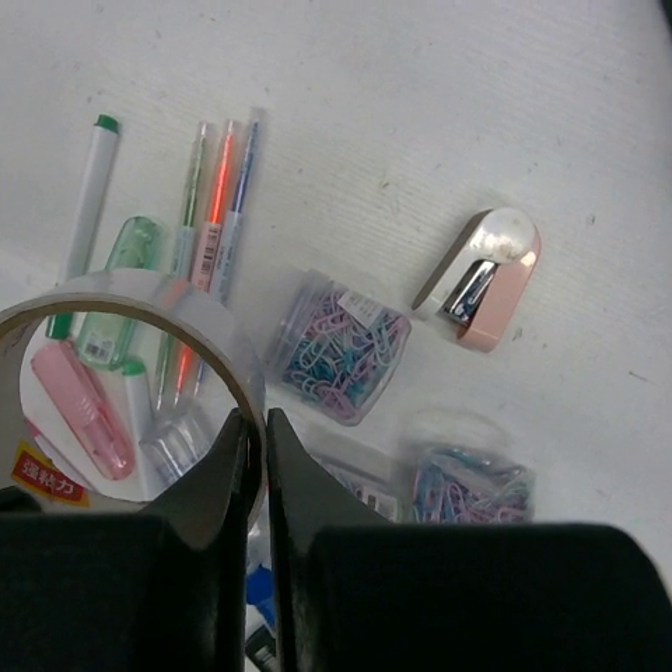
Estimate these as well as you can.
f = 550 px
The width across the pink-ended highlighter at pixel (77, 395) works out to 26 mm.
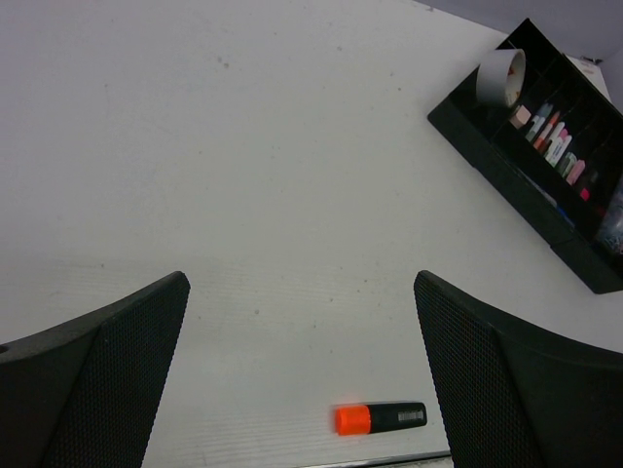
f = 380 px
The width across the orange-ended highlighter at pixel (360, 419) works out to 26 mm.
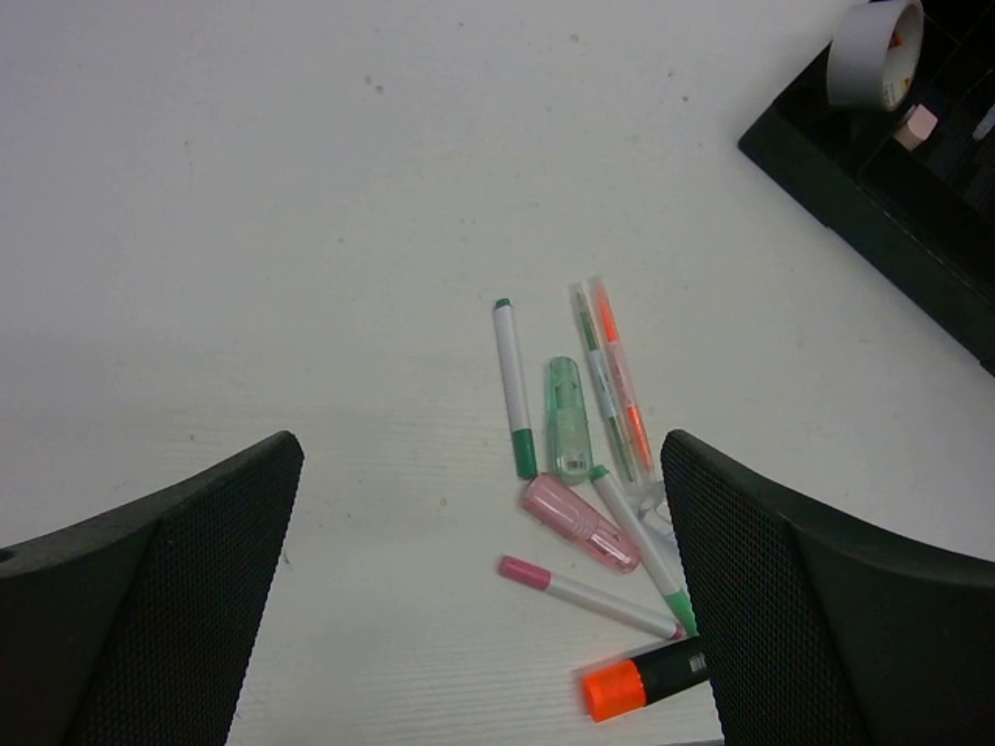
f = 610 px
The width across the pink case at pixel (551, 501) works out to 24 mm.
